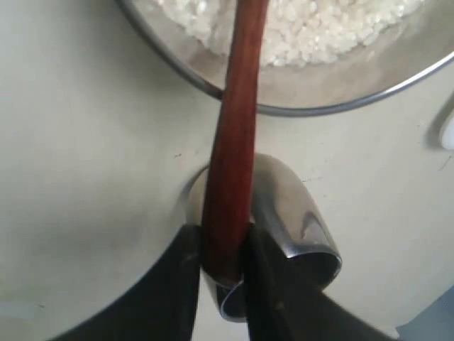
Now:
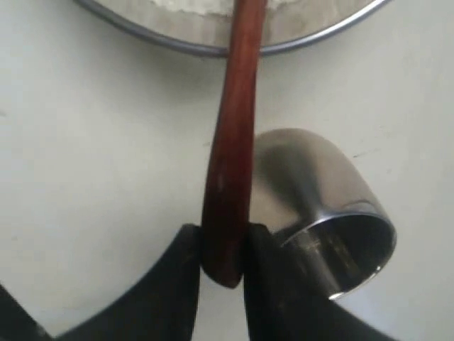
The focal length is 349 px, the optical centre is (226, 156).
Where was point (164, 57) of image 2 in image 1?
[161, 68]
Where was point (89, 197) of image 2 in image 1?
[39, 191]
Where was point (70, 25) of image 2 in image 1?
[70, 16]
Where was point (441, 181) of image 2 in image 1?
[360, 208]
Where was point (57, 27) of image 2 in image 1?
[54, 15]
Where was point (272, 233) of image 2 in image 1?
hidden
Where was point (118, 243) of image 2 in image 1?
[58, 239]
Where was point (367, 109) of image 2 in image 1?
[324, 143]
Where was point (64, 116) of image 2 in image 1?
[35, 107]
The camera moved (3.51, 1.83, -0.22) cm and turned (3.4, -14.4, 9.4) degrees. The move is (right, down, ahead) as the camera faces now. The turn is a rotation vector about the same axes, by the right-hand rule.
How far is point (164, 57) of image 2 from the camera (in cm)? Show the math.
Same point in image 1: (161, 68)
Lens distortion: small
Without the rotation = (161, 68) rotated by (-3.4, 14.4, -9.4) degrees = (238, 95)
Parallax in x = 238 - 164 = 74 px
Pixels from centre = 238 - 226 = 12 px
Depth = (focal length × move right - pixels from centre × move ahead) / parallax = (349 × 3.51 - 12 × (-0.22)) / 74 = (1224.99 - (-2.64)) / 74 = 1227.63 / 74 = 16.6 cm
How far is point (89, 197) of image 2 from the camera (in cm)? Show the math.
Same point in image 1: (39, 191)
Lens distortion: small
Without the rotation = (39, 191) rotated by (-3.4, 14.4, -9.4) degrees = (148, 229)
Parallax in x = 148 - 89 = 59 px
Pixels from centre = 148 - 226 = -78 px
Depth = (focal length × move right - pixels from centre × move ahead) / parallax = (349 × 3.51 - (-78) × (-0.22)) / 59 = (1224.99 - 17.16) / 59 = 1207.83 / 59 = 20.5 cm
